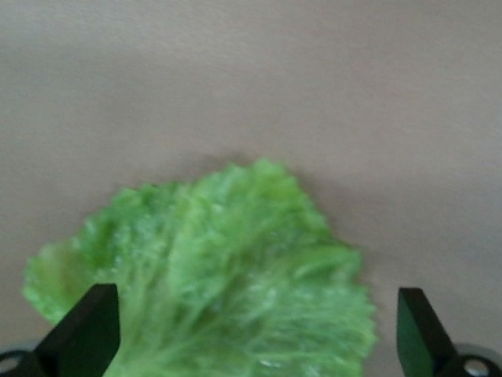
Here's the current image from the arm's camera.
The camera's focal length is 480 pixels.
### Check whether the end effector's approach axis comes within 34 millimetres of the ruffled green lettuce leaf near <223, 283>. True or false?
True

